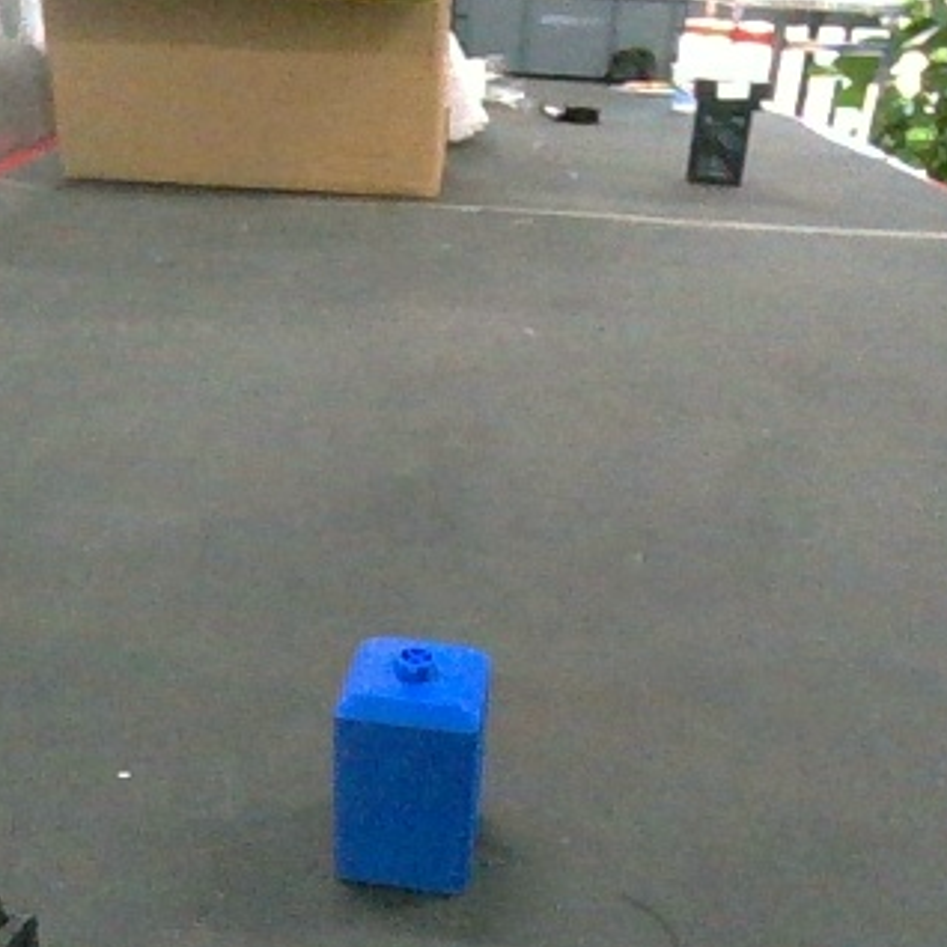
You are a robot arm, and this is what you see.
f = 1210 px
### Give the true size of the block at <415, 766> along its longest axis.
close to 0.084 m

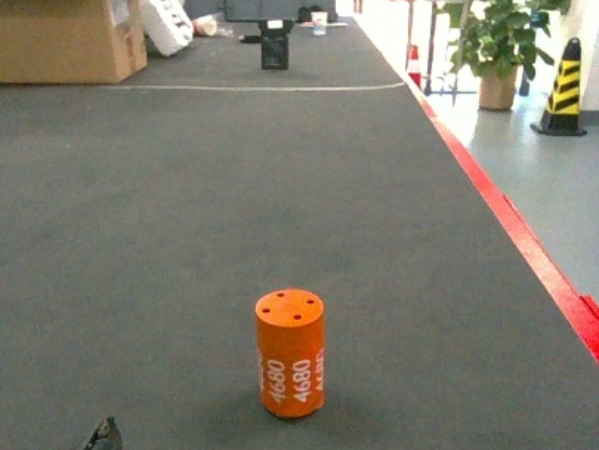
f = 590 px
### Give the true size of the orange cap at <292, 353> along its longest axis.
close to 0.087 m

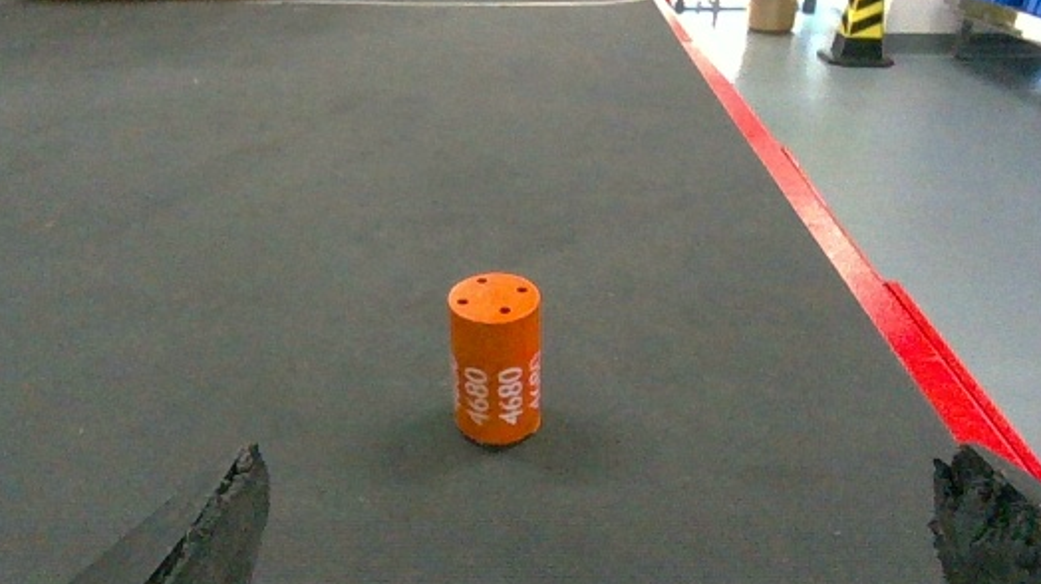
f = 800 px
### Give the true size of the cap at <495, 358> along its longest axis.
close to 0.087 m

